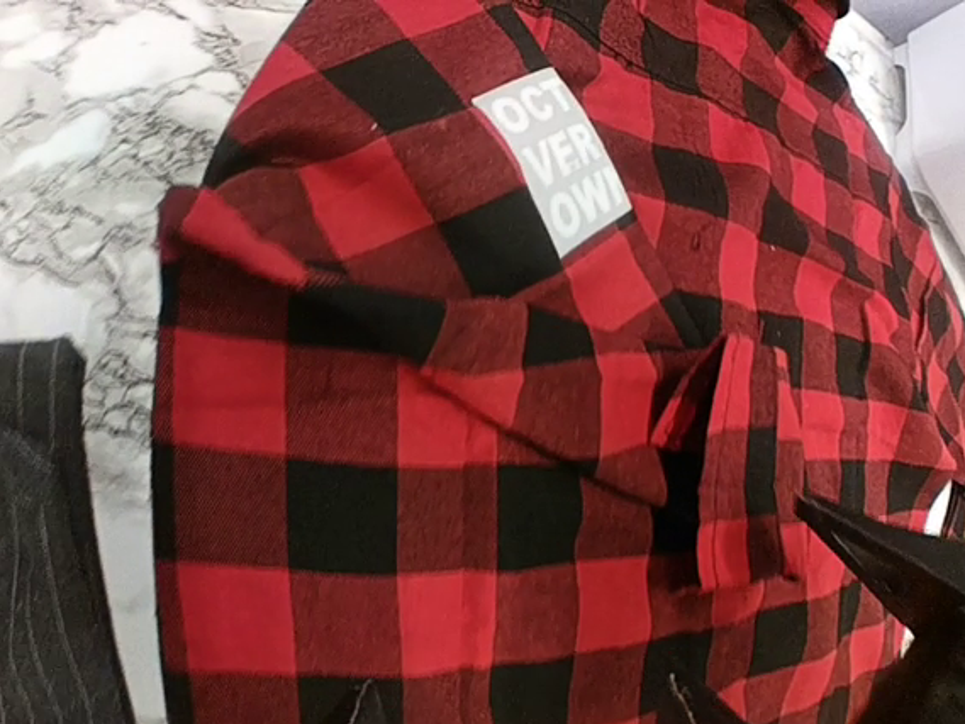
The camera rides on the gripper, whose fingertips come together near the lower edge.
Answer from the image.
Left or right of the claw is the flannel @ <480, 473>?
left
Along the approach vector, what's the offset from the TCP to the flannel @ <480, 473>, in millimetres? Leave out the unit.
116
